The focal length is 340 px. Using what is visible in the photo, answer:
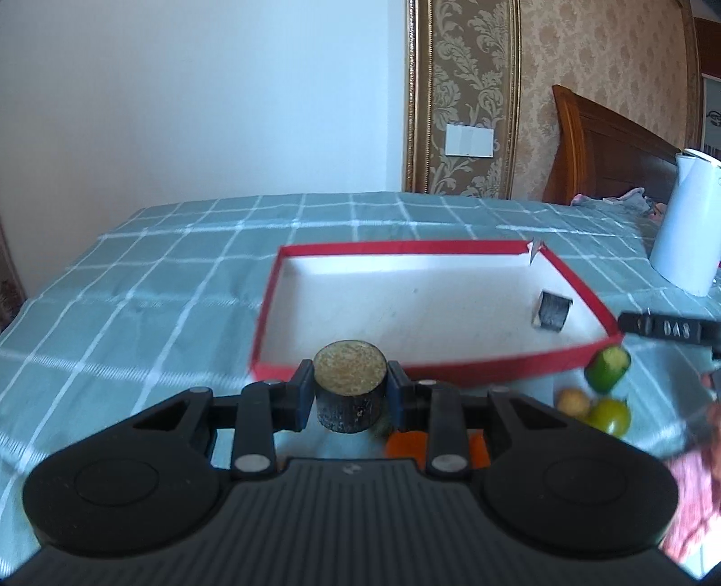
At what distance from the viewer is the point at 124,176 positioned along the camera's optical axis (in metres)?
0.71

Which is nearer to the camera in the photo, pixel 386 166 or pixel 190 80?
pixel 190 80

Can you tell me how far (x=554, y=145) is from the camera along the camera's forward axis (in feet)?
3.36

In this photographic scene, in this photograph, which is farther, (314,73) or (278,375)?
(314,73)

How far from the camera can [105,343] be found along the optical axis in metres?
0.26

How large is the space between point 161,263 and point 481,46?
0.96m

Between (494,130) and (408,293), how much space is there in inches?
31.55

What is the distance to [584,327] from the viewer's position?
28.1 cm

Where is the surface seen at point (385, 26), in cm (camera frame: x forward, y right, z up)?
(71.1, 9.1, 70.3)

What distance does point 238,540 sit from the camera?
3.9cm

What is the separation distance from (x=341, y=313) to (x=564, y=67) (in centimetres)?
130.4

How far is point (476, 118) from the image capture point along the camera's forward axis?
83.4cm

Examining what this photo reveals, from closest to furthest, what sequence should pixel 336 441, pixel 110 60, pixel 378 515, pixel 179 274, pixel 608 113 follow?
pixel 378 515
pixel 336 441
pixel 179 274
pixel 110 60
pixel 608 113

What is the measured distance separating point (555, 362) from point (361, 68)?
840 mm

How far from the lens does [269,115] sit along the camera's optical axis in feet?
2.49

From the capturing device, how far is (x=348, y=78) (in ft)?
2.51

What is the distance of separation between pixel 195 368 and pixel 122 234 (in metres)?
0.41

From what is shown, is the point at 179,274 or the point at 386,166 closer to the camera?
the point at 179,274

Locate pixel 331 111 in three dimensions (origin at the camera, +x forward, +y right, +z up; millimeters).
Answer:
(797, -52, 455)

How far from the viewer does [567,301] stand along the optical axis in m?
0.27

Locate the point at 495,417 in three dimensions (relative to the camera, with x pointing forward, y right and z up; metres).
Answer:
(0.080, 0.039, -0.036)

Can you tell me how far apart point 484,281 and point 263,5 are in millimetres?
824

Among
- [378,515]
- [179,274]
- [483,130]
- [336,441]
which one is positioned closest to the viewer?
[378,515]
